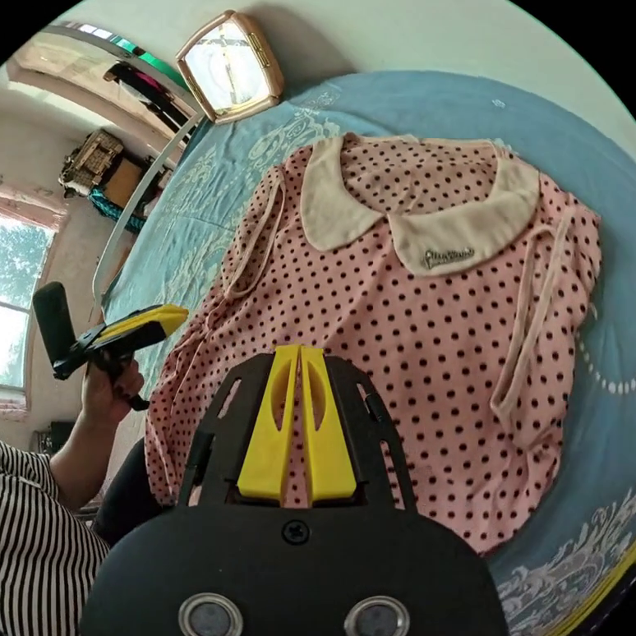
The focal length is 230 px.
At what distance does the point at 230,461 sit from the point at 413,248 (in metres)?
0.28

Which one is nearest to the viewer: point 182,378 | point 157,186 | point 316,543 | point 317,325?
point 316,543

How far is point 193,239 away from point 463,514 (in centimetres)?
73.3

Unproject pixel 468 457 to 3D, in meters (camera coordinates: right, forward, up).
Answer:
(0.159, 0.179, -0.132)

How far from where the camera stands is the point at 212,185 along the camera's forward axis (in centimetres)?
58.9

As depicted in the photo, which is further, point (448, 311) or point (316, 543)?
point (448, 311)

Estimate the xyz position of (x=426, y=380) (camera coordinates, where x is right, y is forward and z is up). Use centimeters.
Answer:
(11.7, 22.5, -6.2)

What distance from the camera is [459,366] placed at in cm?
21.5

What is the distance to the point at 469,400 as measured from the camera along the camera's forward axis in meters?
0.20

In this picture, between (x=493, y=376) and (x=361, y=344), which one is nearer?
(x=493, y=376)

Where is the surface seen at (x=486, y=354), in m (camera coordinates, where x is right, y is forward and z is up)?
(0.178, 0.205, -0.031)

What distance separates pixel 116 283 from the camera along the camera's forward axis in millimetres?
798

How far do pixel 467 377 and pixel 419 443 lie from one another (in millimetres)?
84

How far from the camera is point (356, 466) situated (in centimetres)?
6.1

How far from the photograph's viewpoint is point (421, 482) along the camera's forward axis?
0.19 m

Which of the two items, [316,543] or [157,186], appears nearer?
[316,543]

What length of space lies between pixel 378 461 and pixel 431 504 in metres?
0.21

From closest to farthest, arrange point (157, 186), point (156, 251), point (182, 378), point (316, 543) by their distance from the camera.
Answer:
1. point (316, 543)
2. point (182, 378)
3. point (156, 251)
4. point (157, 186)

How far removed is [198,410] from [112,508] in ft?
1.24

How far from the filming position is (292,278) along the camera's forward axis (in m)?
0.34

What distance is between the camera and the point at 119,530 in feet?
0.77

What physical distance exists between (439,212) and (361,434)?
0.927 ft

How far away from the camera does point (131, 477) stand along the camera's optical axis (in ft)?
1.05
